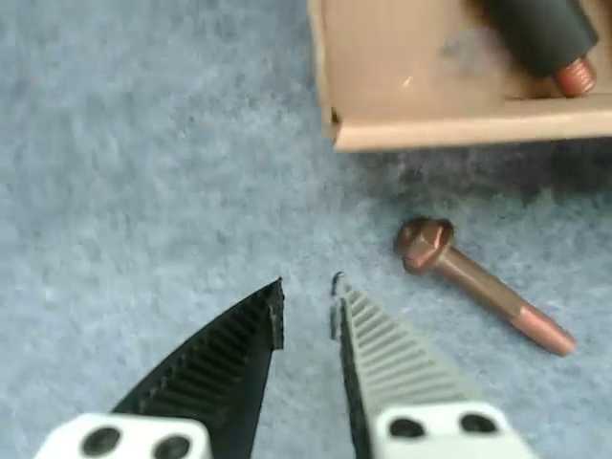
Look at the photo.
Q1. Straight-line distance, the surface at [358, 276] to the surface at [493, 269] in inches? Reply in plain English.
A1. A straight line from the surface at [358, 276] to the surface at [493, 269] would be 1.8 inches long.

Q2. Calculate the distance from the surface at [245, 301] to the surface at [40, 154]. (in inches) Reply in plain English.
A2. The straight-line distance between the surface at [245, 301] and the surface at [40, 154] is 3.4 inches.

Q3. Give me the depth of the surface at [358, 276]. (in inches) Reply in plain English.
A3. The distance from the camera to the surface at [358, 276] is 5.9 inches.

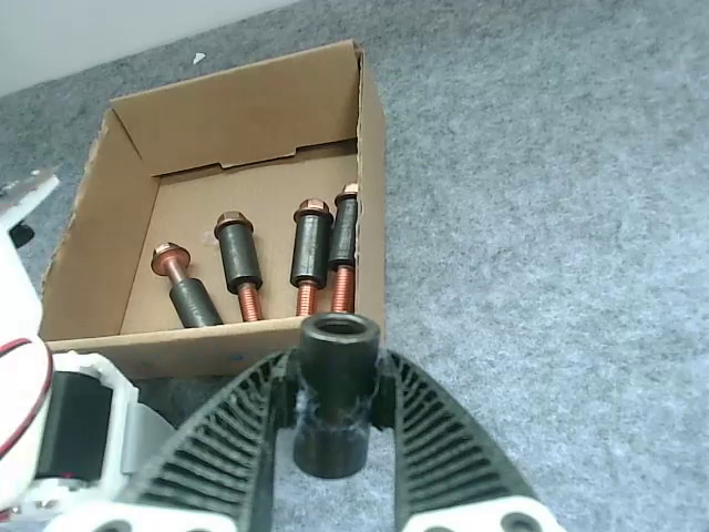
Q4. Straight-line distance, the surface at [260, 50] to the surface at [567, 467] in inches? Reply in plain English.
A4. A straight line from the surface at [260, 50] to the surface at [567, 467] would be 12.9 inches long.

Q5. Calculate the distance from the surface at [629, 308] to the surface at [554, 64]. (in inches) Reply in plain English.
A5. The straight-line distance between the surface at [629, 308] and the surface at [554, 64] is 5.8 inches.

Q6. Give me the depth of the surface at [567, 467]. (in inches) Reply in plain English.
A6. The distance from the camera to the surface at [567, 467] is 7.3 inches.

